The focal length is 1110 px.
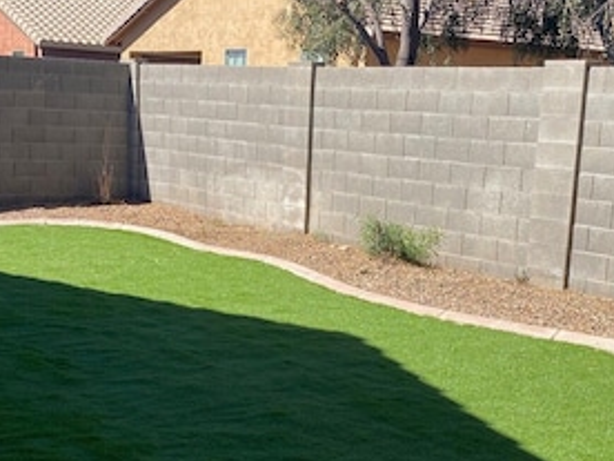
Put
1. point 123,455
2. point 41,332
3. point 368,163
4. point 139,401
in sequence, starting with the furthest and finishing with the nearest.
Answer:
point 368,163 → point 41,332 → point 139,401 → point 123,455

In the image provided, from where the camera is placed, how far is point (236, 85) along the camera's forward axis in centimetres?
1386

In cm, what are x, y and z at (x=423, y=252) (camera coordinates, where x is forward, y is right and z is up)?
(1106, 116, -23)

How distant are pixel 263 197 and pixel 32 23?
20967 mm

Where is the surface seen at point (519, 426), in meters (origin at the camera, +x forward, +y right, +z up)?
(6.30, 1.22, -1.12)

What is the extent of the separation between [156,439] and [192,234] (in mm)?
7481

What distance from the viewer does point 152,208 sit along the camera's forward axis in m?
15.2

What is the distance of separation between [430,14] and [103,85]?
6.62m

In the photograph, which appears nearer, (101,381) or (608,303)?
(101,381)

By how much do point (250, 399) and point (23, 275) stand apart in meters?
4.51

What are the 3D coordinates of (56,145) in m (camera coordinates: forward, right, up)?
(15.60, -3.51, 1.17)

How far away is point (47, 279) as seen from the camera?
33.5 ft

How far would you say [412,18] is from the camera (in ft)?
63.0

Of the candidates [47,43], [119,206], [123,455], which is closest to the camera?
[123,455]

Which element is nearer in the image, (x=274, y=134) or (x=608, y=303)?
(x=608, y=303)

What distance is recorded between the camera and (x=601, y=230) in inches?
377

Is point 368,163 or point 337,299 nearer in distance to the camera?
point 337,299

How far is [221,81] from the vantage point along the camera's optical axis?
46.5 ft

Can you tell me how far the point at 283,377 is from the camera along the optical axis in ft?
23.5

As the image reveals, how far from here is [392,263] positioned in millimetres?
11210

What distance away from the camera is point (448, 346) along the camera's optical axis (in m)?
8.16

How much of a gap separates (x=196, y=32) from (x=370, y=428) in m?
22.1

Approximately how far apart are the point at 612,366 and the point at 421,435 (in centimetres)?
224
